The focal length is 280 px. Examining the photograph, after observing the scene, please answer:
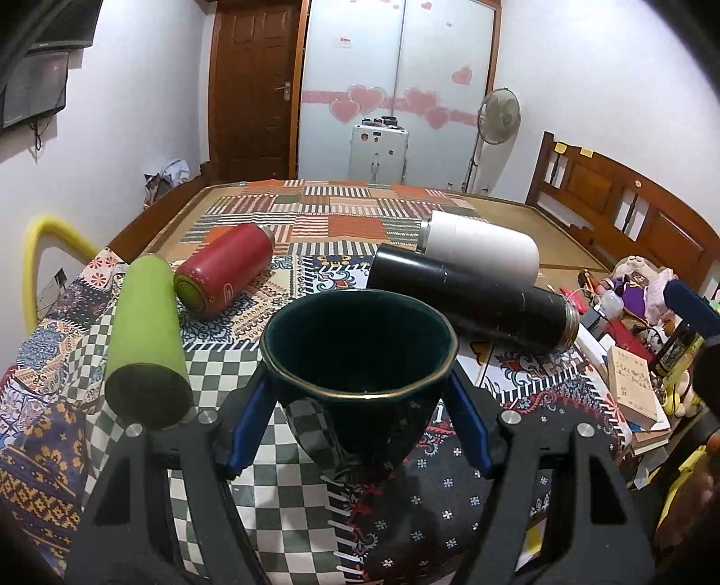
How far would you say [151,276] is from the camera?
19.8 centimetres

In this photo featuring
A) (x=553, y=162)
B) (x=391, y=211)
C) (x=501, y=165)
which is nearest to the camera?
(x=391, y=211)

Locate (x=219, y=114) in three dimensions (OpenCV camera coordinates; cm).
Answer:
(-136.3, -169.2, 202.0)

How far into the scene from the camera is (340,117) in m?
1.78

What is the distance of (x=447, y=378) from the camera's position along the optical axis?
88mm

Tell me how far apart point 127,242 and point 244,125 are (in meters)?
2.20

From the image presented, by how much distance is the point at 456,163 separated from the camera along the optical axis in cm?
207.4

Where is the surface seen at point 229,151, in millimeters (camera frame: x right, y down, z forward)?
(-1300, -1370, 2273)

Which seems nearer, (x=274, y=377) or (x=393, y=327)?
(x=274, y=377)

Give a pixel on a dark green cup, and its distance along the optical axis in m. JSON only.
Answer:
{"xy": [360, 374], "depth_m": 0.143}

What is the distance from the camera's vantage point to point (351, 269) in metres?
0.33

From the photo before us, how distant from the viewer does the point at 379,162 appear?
1665mm

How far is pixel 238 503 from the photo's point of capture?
0.375ft

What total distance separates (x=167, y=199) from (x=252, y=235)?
82.3cm

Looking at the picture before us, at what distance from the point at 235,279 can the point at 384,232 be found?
661mm

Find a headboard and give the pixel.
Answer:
(630, 212)

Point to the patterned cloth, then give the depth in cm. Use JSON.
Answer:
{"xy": [305, 495], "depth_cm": 12.7}

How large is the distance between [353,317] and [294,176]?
7.021 ft

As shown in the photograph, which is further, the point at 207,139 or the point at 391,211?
the point at 207,139

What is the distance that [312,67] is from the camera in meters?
1.51
